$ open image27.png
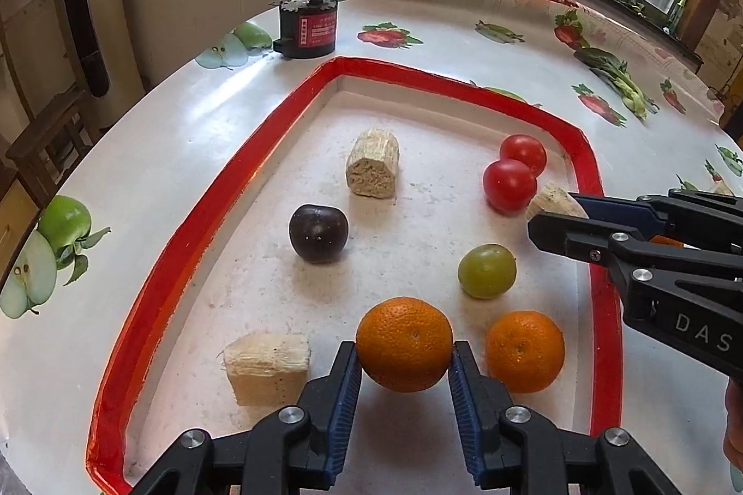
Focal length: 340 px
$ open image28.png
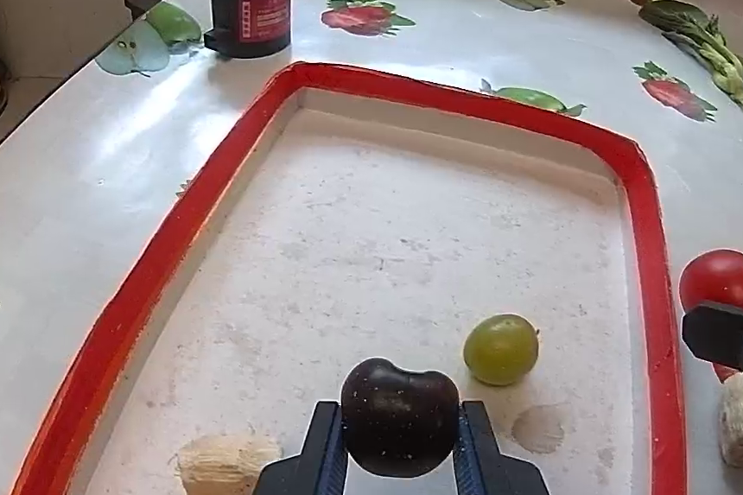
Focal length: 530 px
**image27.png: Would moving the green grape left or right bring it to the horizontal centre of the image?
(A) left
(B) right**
(A) left

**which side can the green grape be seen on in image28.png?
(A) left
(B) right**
(B) right

